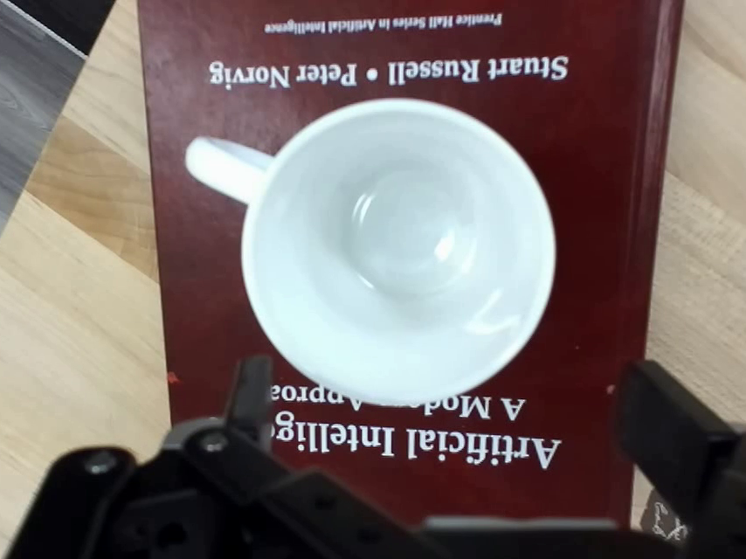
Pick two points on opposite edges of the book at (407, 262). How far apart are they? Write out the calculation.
Physical size: about 19.3 cm
Edge pixels: (159, 262), (652, 262)
Size in pixels = 652 - 159 = 493 px
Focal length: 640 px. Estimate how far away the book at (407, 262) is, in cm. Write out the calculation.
Distance from the camera = focal length * physical size / size in pixels = 640 * 19.3 / 493 = 25.1 cm
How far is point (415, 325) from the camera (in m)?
0.217
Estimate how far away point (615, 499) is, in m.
0.258
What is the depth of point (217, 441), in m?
0.115
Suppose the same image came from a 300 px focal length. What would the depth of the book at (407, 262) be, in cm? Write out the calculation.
Distance from the camera = focal length * physical size / size in pixels = 300 * 19.3 / 493 = 11.7 cm
